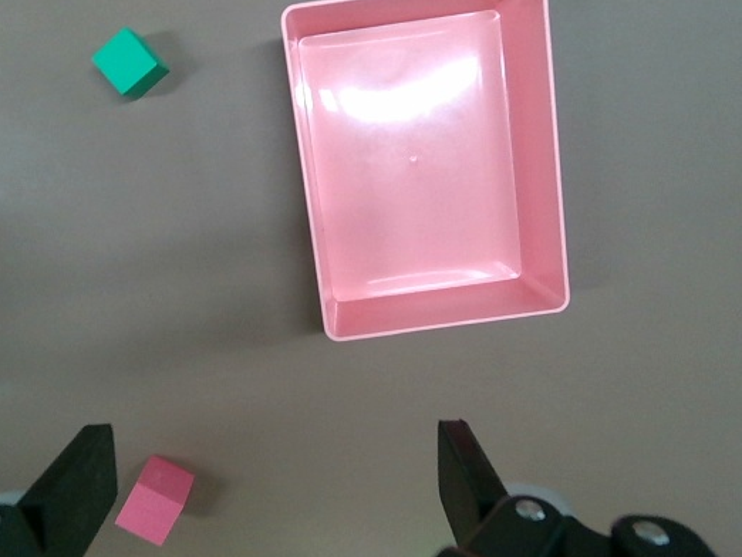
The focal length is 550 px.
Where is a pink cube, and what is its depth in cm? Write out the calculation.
Pixel: (157, 500)
Endpoints: (134, 488), (179, 512)
Span in the image = √((179 - 134)² + (512 - 488)²) = 51 px
Real span ≈ 5.8 cm
Depth = focal length × real span / span in the image = 550 × 5.8 / 51 = 62.5 cm
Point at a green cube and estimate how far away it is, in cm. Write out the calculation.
Pixel: (125, 60)
Endpoints: (110, 41), (150, 87)
Span in the image = √((150 - 110)² + (87 - 41)²) = 61 px
Real span ≈ 5.9 cm
Depth = focal length × real span / span in the image = 550 × 5.9 / 61 = 53.2 cm
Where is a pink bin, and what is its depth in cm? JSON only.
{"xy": [421, 85], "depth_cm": 60.1}
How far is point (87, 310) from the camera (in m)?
0.649
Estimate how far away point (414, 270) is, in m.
0.636
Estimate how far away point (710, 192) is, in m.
0.614
